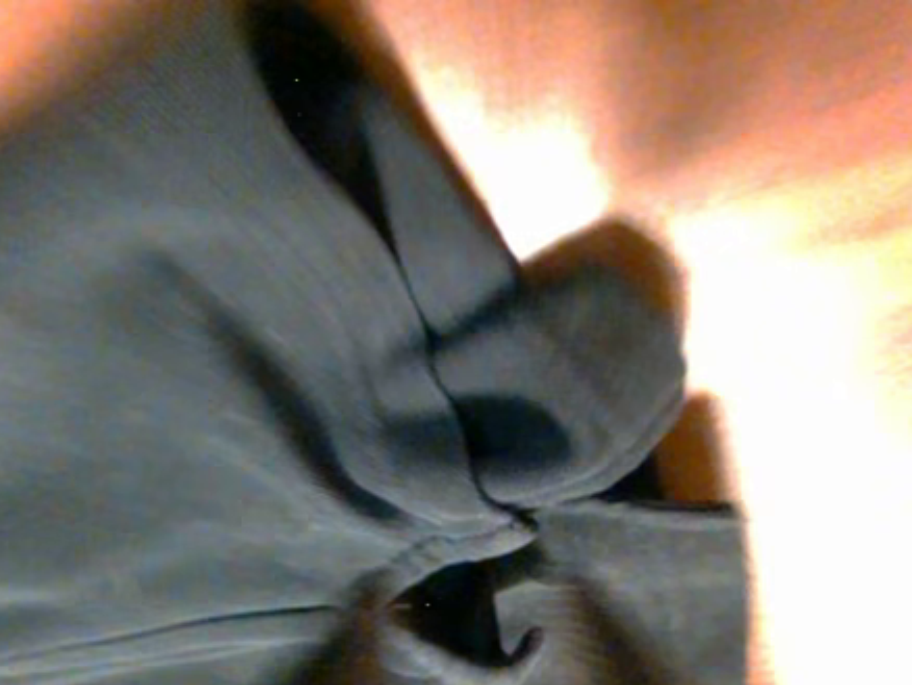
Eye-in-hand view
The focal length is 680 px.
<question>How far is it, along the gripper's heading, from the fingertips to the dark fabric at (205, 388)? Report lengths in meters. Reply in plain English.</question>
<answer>0.061 meters ahead.</answer>
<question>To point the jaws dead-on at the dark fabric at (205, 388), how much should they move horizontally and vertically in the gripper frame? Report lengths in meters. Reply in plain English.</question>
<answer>That's 0.058 meters to the left and 0.006 meters up.</answer>
